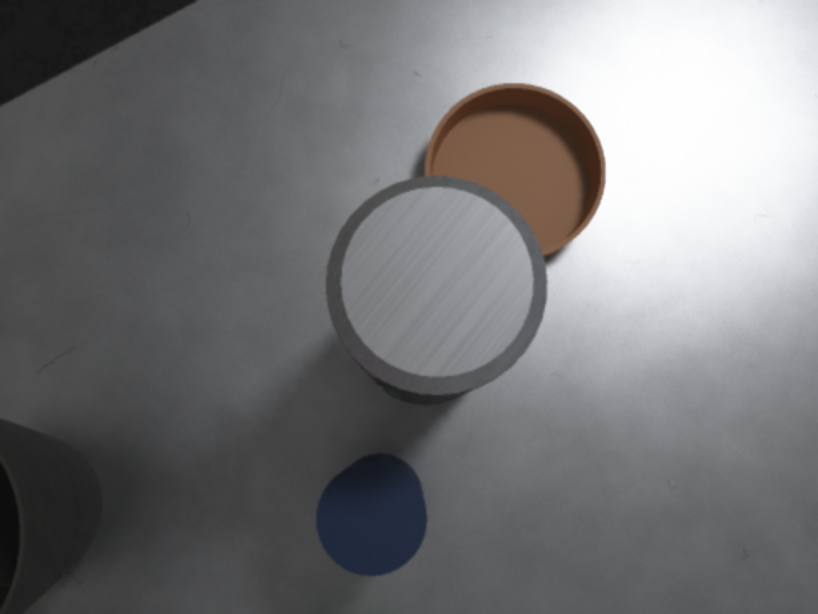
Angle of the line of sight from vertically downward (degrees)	8
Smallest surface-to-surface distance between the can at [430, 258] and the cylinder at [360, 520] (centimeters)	2.1
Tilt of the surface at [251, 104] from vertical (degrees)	90
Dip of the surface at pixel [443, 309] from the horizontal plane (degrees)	0
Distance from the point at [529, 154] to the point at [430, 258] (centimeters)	15.5
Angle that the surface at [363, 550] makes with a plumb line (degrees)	90
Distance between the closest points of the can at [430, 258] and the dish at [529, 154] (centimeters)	1.0
